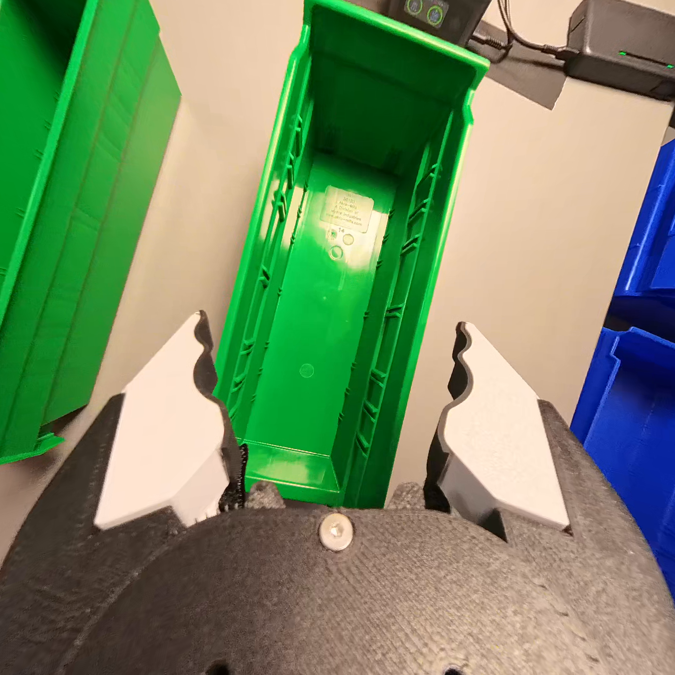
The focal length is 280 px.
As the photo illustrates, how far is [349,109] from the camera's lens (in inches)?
7.93

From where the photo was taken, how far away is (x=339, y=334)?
25.2cm

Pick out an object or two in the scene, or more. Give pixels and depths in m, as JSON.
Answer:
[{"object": "side green bin", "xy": [73, 219], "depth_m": 0.159}]

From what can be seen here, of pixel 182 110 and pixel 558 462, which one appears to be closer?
pixel 558 462

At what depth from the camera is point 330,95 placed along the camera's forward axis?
0.194 m

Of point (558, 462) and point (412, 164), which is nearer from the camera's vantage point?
point (558, 462)

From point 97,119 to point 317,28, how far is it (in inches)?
5.16

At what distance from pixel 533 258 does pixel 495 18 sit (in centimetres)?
22.4

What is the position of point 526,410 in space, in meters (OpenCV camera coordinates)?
(0.054, 0.021, 0.081)

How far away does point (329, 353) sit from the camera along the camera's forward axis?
0.824ft

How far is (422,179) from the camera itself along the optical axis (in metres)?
0.198

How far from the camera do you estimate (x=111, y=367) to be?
232mm

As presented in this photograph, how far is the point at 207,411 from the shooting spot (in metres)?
0.077

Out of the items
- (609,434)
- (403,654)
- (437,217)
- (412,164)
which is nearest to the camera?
(403,654)

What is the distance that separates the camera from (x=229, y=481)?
73 mm

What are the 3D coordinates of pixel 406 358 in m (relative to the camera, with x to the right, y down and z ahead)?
(0.039, 0.012, 0.160)

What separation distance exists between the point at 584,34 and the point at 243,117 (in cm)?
31.5

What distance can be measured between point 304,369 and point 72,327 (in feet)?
0.528
